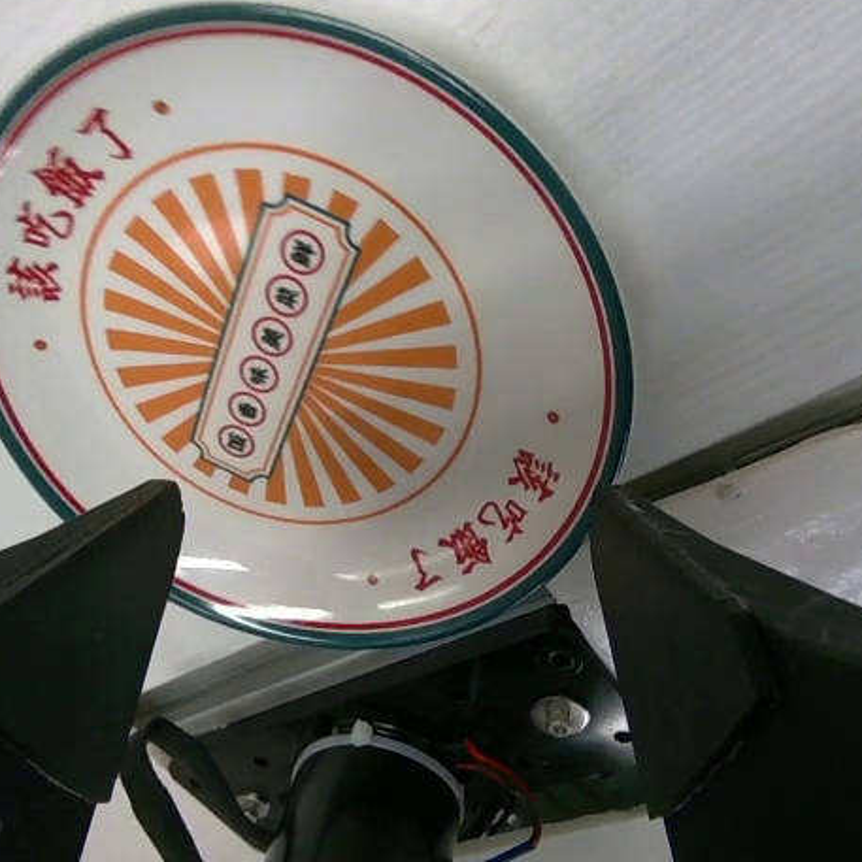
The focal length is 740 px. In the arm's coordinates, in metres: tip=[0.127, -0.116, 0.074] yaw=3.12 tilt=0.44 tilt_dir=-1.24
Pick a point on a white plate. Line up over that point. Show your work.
White plate: pixel (268, 268)
Spot straight below the gripper: (425, 380)
Offset right in the image ≈ -0.042 m
Offset up in the image ≈ 0.029 m
Image right, in the arm's axes = (cos(yaw), sin(yaw)) = (cos(3.12), sin(3.12)) = (-1.000, 0.022)
Image up, in the arm's axes = (-sin(yaw), cos(yaw)) = (-0.022, -1.000)
Move = offset right × image right + offset up × image up = -0.042 × (-1.000, 0.022) + 0.029 × (-0.022, -1.000) = (0.041, -0.030) m
Goal = tip + move = (0.127, -0.116) + (0.041, -0.030) = (0.168, -0.146) m
Distance to move = √(0.041² + (-0.030)²) = 0.051 m
Lined up to begin with (within 0.02 m)? 0.051 ≥ 0.02, so no
